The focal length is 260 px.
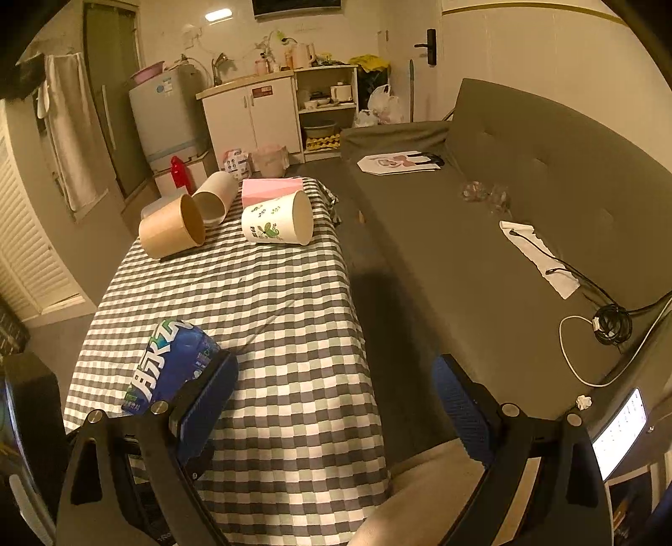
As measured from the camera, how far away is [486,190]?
75.5 cm

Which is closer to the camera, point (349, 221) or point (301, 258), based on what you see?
point (301, 258)

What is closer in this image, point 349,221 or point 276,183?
point 276,183

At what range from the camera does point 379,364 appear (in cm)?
78.6

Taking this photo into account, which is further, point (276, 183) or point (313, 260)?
point (276, 183)

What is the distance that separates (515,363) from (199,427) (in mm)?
521

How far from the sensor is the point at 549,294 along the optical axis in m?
0.49

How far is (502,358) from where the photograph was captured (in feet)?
1.34

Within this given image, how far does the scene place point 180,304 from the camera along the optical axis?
282 mm

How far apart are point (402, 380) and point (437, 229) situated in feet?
1.52

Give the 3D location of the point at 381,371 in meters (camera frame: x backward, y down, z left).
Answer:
(-0.771, 0.281, -0.143)

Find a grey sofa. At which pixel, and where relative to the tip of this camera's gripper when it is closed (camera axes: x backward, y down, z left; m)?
(504, 235), offset (-0.521, -0.173, -0.503)

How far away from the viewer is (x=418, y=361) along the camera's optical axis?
777 mm

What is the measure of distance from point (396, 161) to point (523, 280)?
75.3cm

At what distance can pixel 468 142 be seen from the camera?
0.88 m

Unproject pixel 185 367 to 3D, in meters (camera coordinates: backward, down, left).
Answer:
(-0.165, 0.065, 0.114)

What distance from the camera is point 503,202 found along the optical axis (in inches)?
28.64

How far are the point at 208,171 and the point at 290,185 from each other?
184.4 cm
